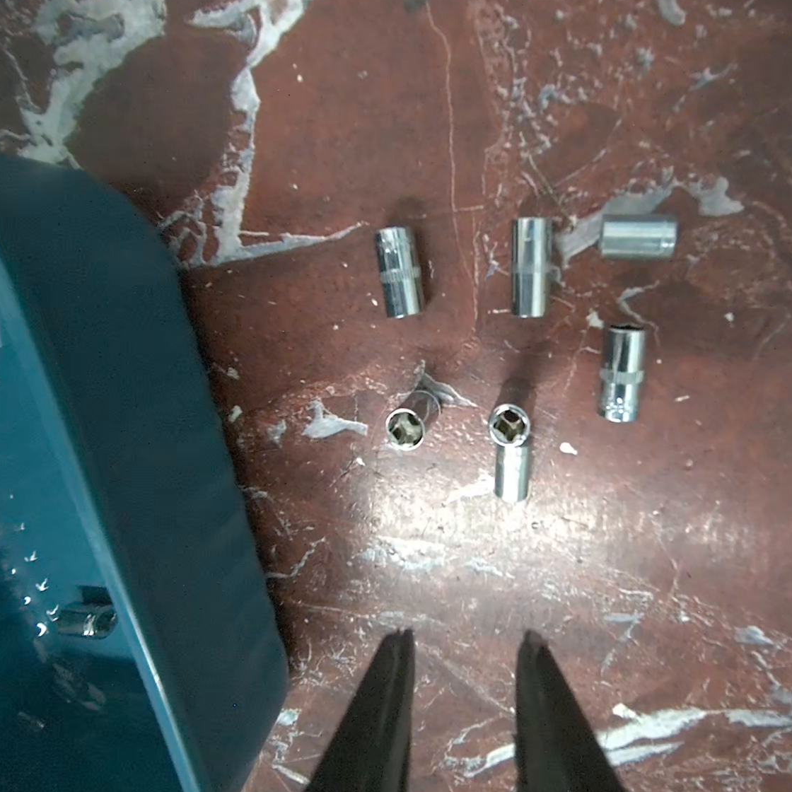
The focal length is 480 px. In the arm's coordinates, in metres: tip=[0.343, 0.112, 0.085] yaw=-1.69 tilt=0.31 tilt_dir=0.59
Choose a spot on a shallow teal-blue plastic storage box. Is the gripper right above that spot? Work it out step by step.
Shallow teal-blue plastic storage box: pixel (25, 496)
Spot straight below the gripper: (503, 503)
Gap right in the image: about -0.220 m
Gap up in the image: about -0.025 m
Image right, in the arm's axes = (cos(yaw), sin(yaw)) = (cos(-1.69), sin(-1.69)) = (-0.119, -0.993)
Image up, in the arm's axes = (-sin(yaw), cos(yaw)) = (0.993, -0.119)
Move = gap right * image right + gap up * image up = -0.220 * (-0.119, -0.993) + (-0.025) * (0.993, -0.119) = (0.001, 0.221) m
Goal = tip + move = (0.343, 0.112) + (0.001, 0.221) = (0.344, 0.333) m
Distance to move = sqrt(0.001^2 + 0.221^2) = 0.221 m
Lined up (within 0.02 m)? 0.221 >= 0.02, so no
